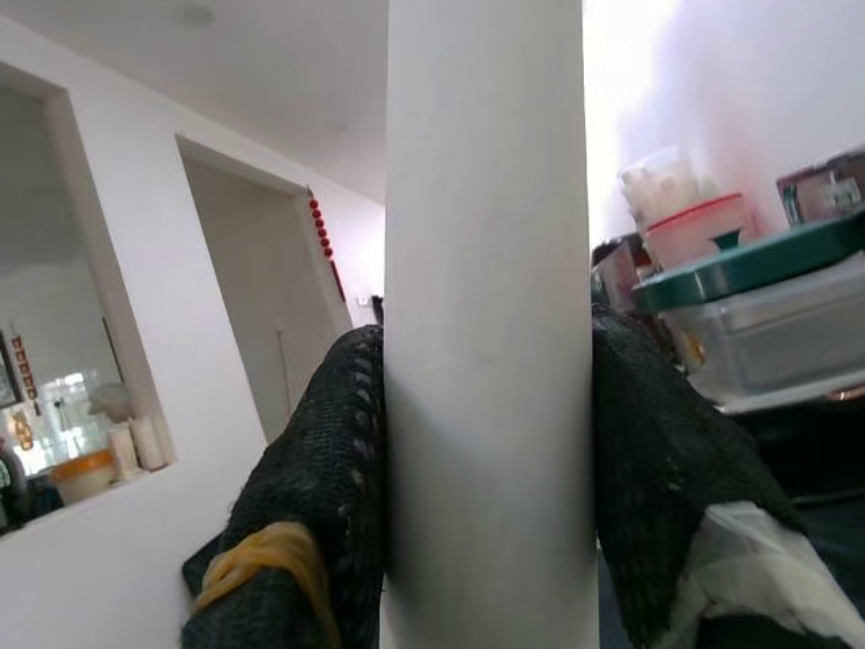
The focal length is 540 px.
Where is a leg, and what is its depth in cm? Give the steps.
Position in the image: (488, 326)
Edge pixels: (387, 326), (590, 322)
Apparent span = sqrt((590 - 387)^2 + (326 - 322)^2) = 203 px
True span ≈ 2.9 cm
Distance from the camera = focal length * true span / apparent span = 540 * 2.9 / 203 = 7.7 cm
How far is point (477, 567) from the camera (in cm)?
7.2
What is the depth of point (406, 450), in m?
0.074
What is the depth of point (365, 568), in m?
0.061
